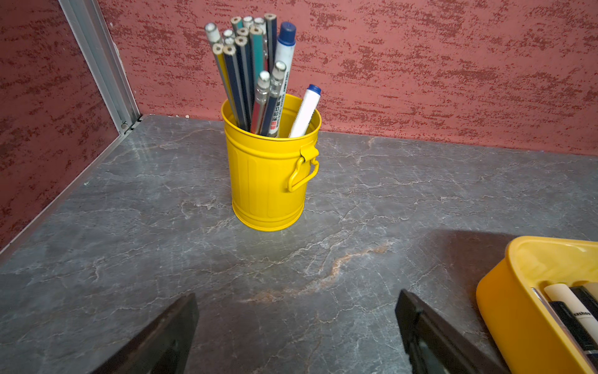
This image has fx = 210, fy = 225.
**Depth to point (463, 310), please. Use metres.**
0.206 metres from the camera.

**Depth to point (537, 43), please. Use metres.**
0.380 metres from the camera.

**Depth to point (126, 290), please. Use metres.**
0.183 metres from the camera.

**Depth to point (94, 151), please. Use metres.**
0.358 metres from the camera.

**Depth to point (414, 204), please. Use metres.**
0.306 metres from the camera.

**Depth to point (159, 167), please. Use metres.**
0.294 metres from the camera.

